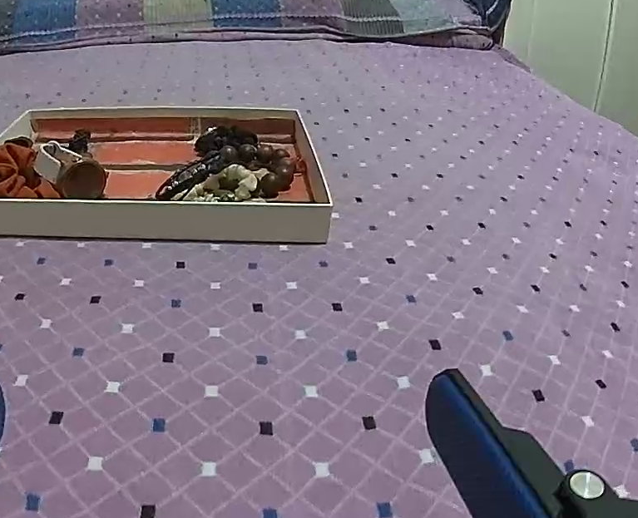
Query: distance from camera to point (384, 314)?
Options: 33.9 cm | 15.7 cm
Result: 33.9 cm
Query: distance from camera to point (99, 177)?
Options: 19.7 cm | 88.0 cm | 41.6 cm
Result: 41.6 cm
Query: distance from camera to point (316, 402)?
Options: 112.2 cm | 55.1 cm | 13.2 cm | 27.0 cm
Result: 27.0 cm
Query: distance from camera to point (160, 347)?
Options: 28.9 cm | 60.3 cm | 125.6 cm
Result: 28.9 cm
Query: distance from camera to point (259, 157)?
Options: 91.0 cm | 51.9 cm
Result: 51.9 cm
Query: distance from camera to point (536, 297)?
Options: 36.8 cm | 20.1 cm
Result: 36.8 cm
